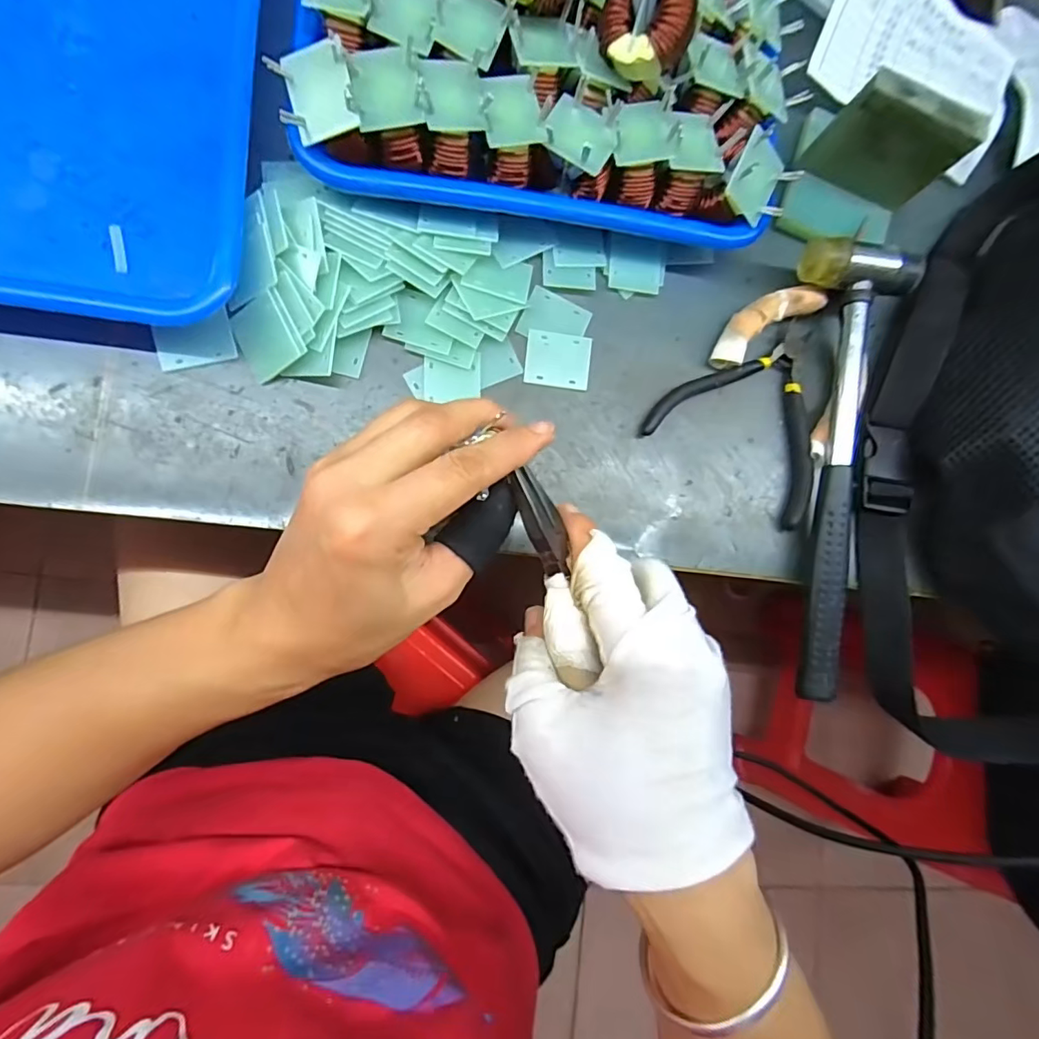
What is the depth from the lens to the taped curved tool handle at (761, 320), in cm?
30.0
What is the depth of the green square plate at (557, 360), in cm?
28.4
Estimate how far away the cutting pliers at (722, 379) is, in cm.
30.0
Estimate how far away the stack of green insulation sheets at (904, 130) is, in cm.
28.7
